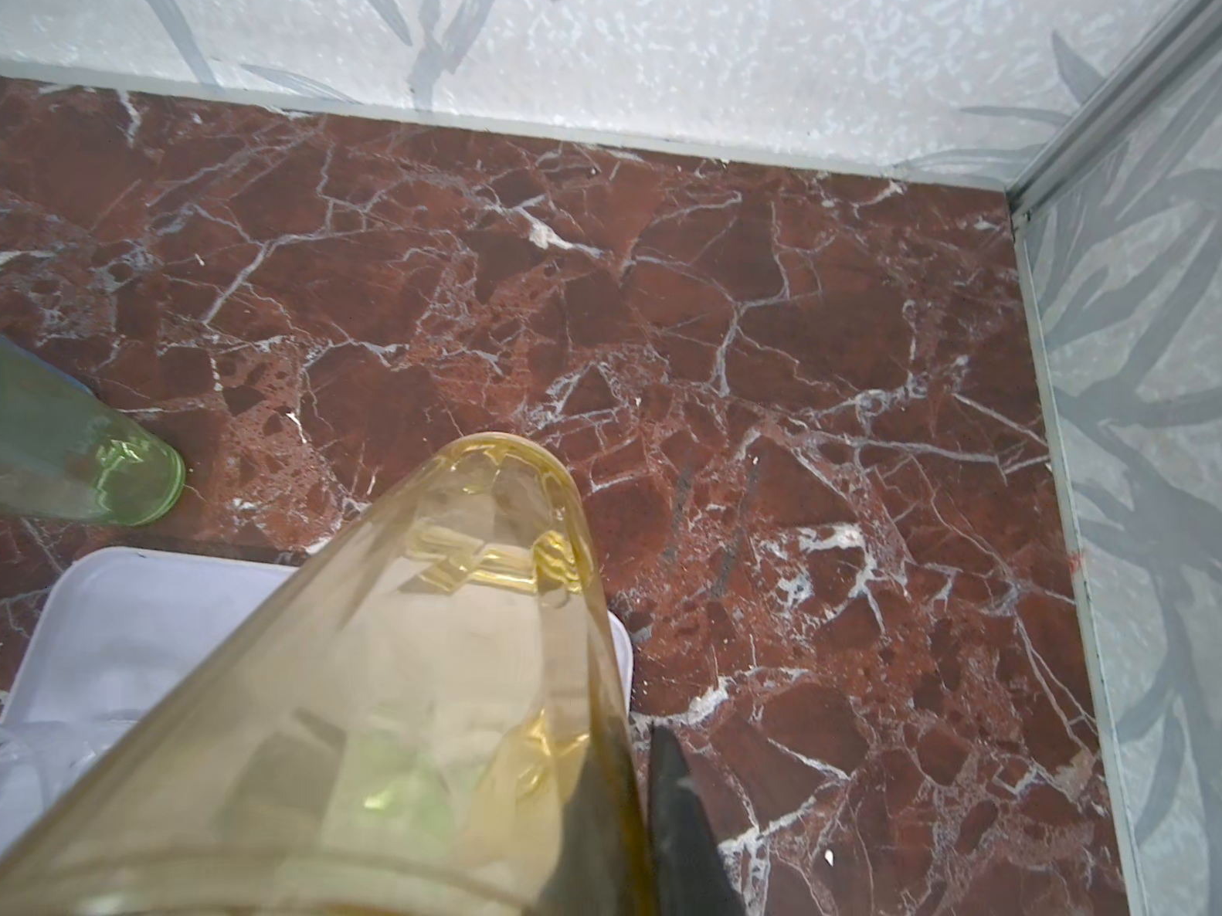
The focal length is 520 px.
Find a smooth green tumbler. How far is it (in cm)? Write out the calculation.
Position in the image: (13, 444)
Opposite edges: (31, 515), (47, 367)
Size in pixels = √((47 − 31)² + (515 − 367)²) = 149 px
Actual size ≈ 7.9 cm
Distance = focal length × actual size ÷ size in pixels = 520 × 7.9 ÷ 149 = 27.6 cm
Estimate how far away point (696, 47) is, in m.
0.45
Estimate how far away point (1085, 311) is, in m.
0.47
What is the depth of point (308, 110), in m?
0.48
